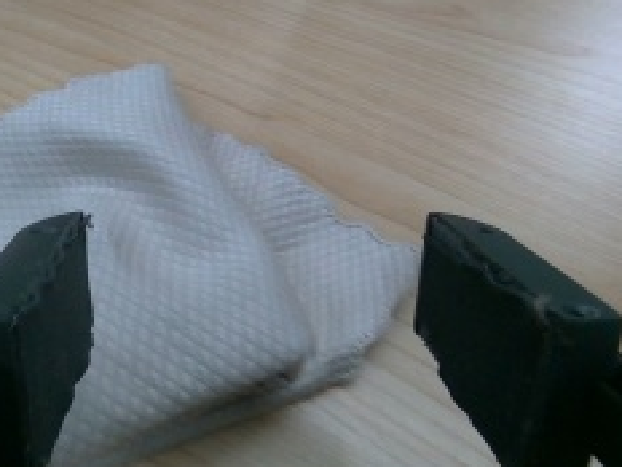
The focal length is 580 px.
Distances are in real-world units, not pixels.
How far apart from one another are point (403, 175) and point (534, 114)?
5.8 centimetres

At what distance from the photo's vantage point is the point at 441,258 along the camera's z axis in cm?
9.6

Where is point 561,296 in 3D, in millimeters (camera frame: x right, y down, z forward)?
(30, 8, 77)

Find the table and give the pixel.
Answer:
(556, 76)

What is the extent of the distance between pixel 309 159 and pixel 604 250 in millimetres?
93

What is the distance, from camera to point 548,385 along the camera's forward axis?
75 millimetres

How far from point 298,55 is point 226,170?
0.067 meters

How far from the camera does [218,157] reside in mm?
193

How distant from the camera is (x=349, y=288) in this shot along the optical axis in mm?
175

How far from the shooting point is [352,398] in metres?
0.157

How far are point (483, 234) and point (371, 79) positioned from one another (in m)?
0.144

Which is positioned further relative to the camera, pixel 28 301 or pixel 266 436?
pixel 266 436

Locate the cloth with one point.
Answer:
(178, 253)

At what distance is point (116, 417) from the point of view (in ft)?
0.430

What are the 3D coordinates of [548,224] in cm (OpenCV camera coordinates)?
(7.2, -0.3, 19.5)

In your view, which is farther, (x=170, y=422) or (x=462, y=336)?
(x=170, y=422)

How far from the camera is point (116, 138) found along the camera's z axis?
166mm

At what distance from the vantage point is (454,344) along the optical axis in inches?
3.64

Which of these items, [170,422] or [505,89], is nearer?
[170,422]
